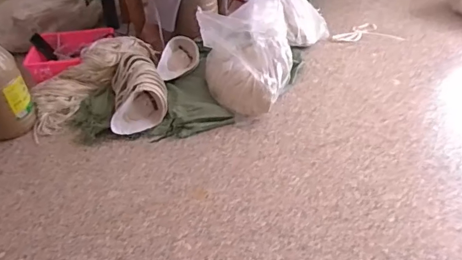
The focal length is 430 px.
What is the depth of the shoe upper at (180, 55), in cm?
170.1
